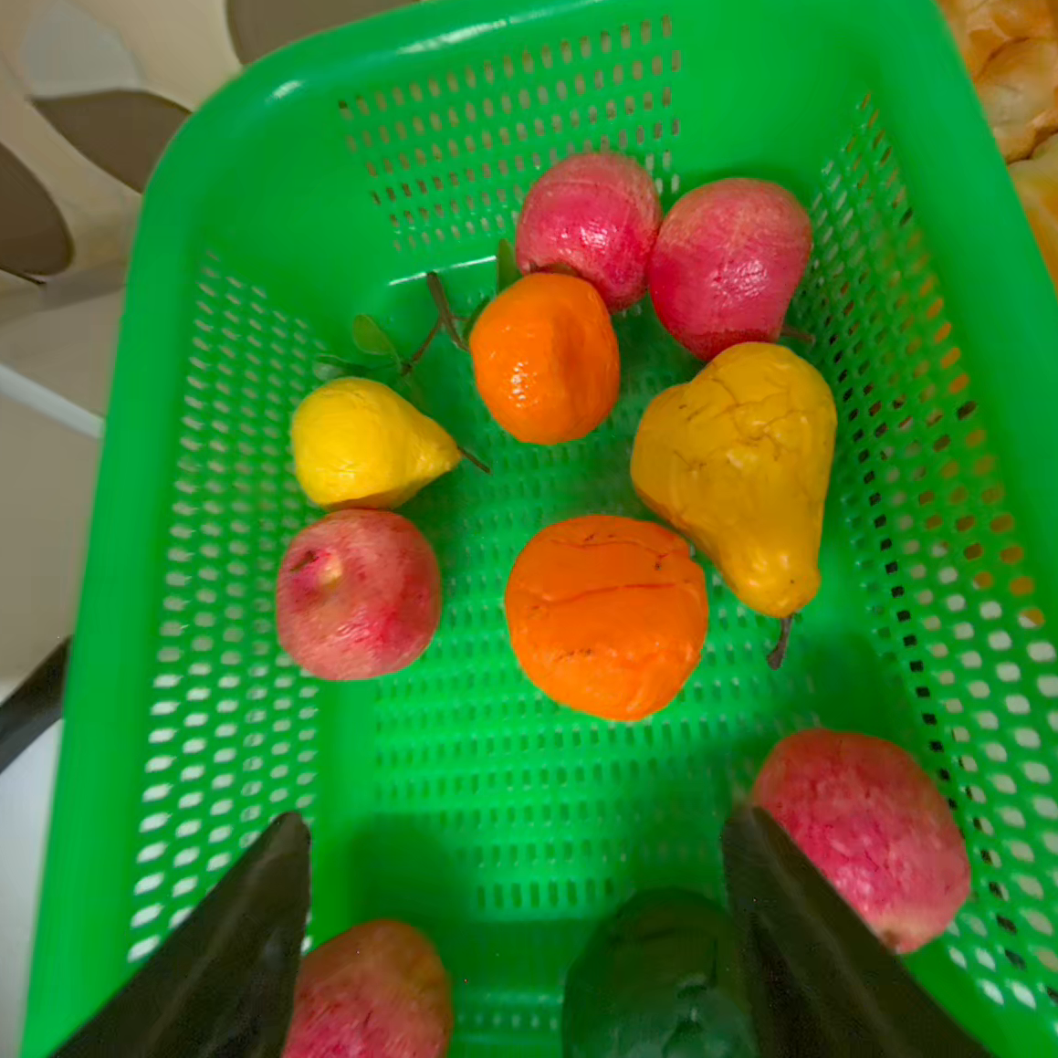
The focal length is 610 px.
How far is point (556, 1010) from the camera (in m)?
0.206
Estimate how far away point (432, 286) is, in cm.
29.3
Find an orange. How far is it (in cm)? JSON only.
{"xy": [604, 591], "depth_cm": 19.0}
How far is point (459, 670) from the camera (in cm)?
24.5
